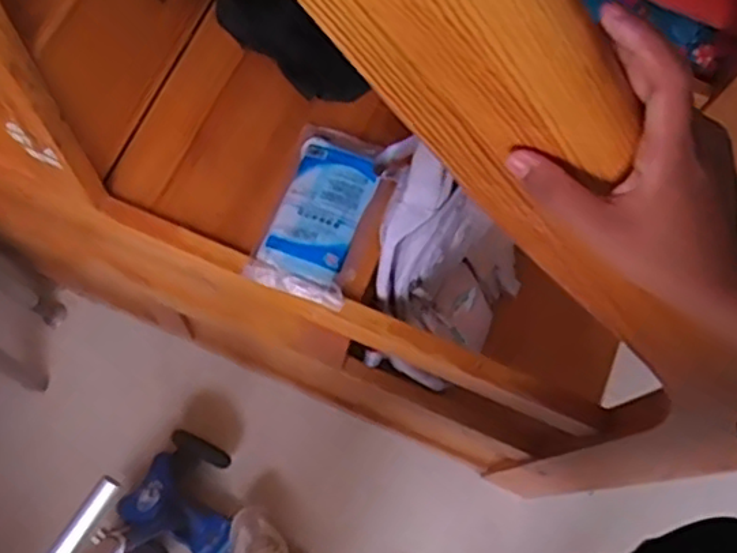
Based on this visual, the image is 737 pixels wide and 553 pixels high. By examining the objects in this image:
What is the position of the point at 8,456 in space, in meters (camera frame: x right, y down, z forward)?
(-0.666, 0.335, 1.368)

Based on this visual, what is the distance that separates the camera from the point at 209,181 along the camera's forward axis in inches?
37.74

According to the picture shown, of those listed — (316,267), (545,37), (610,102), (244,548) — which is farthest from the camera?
(244,548)

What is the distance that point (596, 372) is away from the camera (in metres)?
1.15

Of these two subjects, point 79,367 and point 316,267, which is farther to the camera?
point 79,367

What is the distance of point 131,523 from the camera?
1294 millimetres

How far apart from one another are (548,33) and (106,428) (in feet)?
4.37

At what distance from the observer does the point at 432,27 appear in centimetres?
36.5

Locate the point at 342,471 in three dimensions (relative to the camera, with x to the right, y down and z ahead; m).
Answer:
(-0.052, 0.386, 1.497)

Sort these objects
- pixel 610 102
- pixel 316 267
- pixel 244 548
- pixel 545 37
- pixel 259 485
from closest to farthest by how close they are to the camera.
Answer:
pixel 545 37 < pixel 610 102 < pixel 316 267 < pixel 244 548 < pixel 259 485

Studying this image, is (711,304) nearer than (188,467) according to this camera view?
Yes

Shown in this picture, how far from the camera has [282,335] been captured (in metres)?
1.14

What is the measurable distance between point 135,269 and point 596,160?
90.7 centimetres

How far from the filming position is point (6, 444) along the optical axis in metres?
1.36

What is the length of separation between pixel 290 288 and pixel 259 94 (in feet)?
0.93

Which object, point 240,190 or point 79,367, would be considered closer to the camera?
point 240,190

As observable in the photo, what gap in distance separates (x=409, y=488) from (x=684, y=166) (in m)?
1.21

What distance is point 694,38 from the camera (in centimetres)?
106.4

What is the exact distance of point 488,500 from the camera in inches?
57.74

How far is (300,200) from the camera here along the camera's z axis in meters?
0.95

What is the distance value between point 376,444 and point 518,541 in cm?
31.8

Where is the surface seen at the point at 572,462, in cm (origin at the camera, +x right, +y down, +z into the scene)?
(28.8, 26.3, 109.3)

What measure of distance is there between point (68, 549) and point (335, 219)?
1.548ft
